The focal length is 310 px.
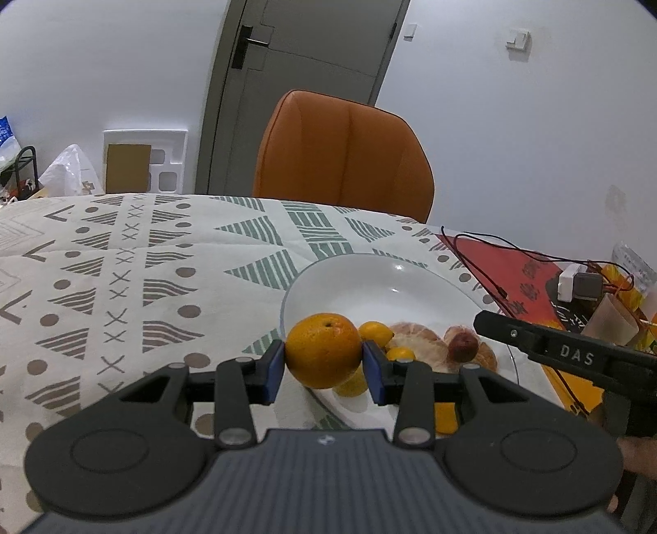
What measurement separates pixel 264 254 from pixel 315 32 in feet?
4.80

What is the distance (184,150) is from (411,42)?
4.223 feet

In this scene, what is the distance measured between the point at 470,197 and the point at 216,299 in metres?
1.03

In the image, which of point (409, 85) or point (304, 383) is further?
point (409, 85)

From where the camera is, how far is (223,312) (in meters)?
0.23

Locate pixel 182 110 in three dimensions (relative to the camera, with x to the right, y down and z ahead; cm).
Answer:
(-70.4, -80.8, 122.9)

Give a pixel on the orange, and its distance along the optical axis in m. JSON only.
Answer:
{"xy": [323, 355], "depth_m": 0.135}

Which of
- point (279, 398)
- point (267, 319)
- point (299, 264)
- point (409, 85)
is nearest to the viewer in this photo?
point (279, 398)

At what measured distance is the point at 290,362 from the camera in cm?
14.1

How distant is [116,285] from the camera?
0.22 m

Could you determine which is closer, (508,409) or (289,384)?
(508,409)

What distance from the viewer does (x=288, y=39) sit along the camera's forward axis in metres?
1.16

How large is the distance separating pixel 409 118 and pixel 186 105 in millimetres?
1084

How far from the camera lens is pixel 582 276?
1.453 feet

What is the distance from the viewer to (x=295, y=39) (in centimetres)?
116.9

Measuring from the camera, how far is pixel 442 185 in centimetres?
112.8

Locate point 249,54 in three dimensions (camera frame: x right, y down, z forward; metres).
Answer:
(-0.366, -1.058, 1.159)

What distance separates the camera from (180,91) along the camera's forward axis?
1165 mm
